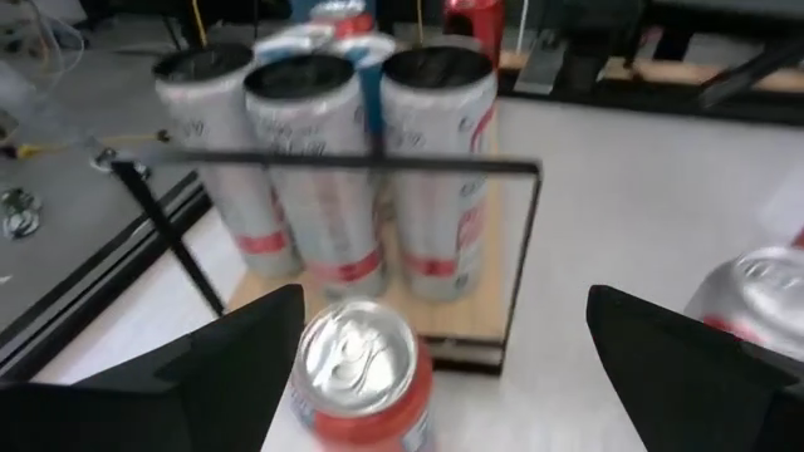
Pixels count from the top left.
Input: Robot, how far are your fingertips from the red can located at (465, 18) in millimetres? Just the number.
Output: 399
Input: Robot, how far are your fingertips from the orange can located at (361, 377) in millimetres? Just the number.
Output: 73
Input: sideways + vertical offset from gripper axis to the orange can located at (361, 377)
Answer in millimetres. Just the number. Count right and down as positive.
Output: (-28, 56)
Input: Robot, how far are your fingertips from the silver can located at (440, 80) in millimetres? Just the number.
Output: 114
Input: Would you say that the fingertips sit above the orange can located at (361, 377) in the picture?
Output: yes
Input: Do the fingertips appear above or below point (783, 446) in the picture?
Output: above
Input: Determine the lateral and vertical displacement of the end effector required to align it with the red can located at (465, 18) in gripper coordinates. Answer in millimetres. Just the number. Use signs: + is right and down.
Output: (51, -120)
